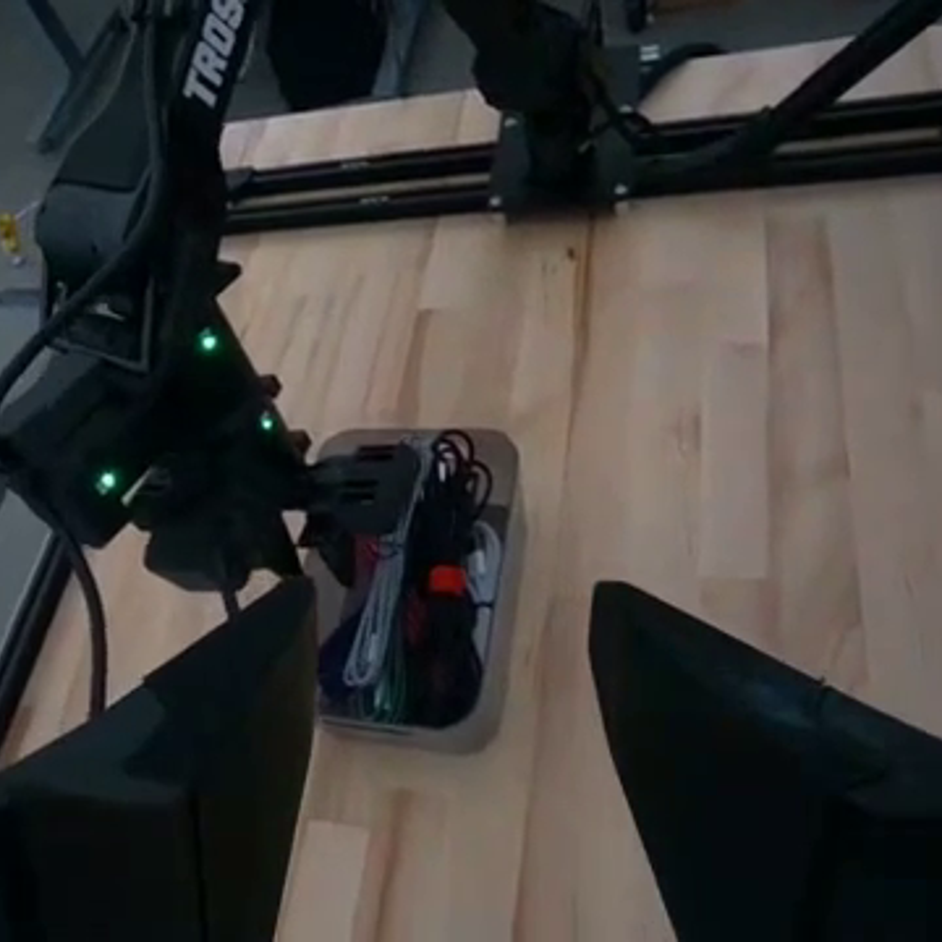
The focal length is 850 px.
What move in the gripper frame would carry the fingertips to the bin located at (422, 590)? Right 1.0 cm, down 19.2 cm and forward 38.2 cm.
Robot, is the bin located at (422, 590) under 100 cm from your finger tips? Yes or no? Yes.
